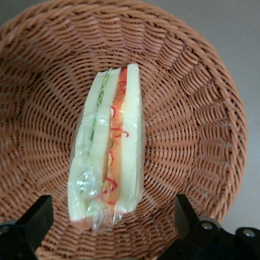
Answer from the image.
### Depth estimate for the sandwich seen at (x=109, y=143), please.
About 6.2 inches

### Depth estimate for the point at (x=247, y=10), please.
About 9.0 inches

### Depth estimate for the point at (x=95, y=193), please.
About 5.5 inches

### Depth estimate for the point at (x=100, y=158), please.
About 5.9 inches

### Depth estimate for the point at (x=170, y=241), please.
About 9.3 inches

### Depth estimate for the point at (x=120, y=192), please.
About 5.6 inches

